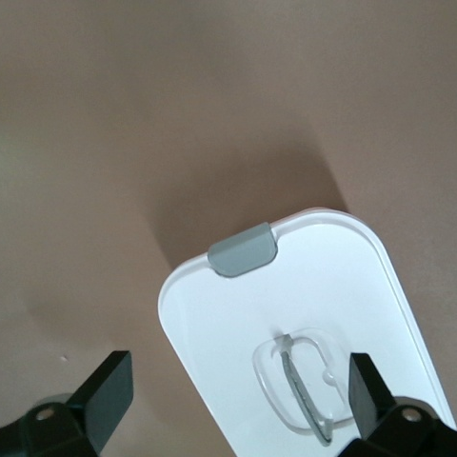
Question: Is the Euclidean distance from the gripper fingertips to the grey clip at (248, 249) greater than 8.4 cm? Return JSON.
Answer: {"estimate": true}

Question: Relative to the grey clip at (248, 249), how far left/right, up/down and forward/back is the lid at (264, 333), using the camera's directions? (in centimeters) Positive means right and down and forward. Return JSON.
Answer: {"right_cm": 1.4, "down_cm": 8.4, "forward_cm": 3.0}

